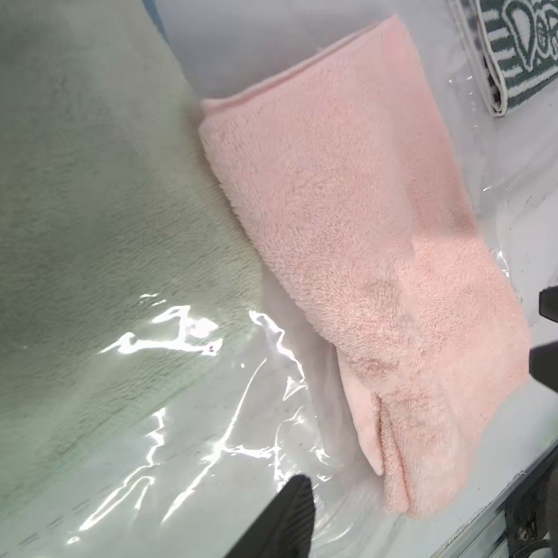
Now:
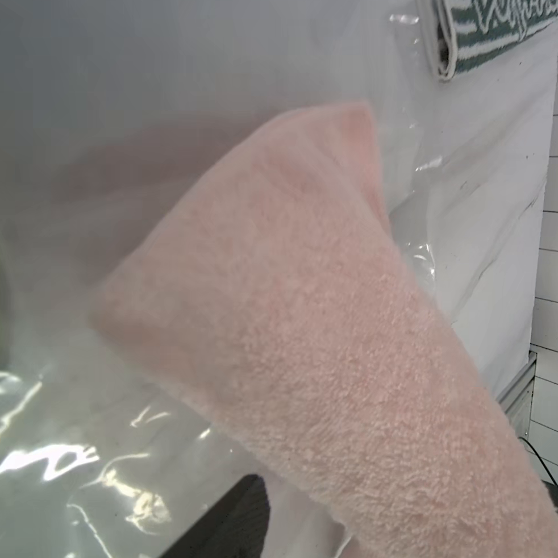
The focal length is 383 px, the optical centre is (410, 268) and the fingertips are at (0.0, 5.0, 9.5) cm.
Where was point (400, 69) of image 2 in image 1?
[462, 114]
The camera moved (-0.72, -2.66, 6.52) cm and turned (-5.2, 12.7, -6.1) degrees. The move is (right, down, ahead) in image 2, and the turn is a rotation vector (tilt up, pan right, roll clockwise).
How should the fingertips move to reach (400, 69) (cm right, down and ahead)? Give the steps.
In image 1: (462, 114)
Lens distortion: small
Corrected for the turn = (462, 114) rotated by (5.2, -12.7, 6.1) degrees = (396, 76)
Parallax in y = 76 - 69 = 7 px, too small to triangulate
Estimated depth ≈ 27.1 cm
Right of the camera ≈ -0.7 cm
Down from the camera ≈ -13.3 cm
From the fingertips = (right, down, depth) - fingertips = (-0.7, -13.3, 27.1) - (0.0, 5.0, 9.5) = (-0.7, -18.3, 17.6) cm
If I closed now, would that point be between the fingertips? no
